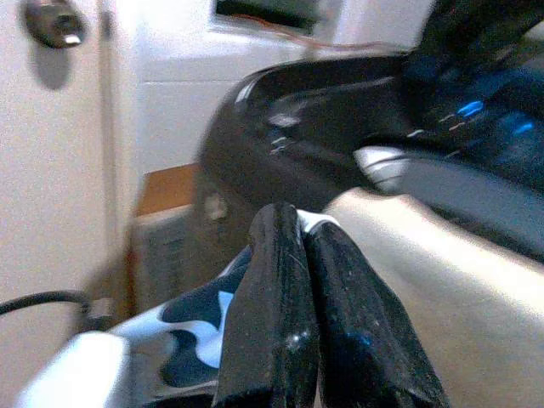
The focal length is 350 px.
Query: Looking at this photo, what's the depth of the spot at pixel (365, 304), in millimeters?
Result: 63 mm
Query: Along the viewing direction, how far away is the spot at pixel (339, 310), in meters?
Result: 0.06 m
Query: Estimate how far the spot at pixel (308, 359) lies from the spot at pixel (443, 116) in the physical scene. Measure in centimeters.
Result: 59 cm
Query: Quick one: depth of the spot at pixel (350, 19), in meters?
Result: 1.02 m
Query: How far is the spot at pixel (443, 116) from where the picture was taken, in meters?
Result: 0.56 m
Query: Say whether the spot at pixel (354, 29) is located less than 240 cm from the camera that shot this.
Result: Yes
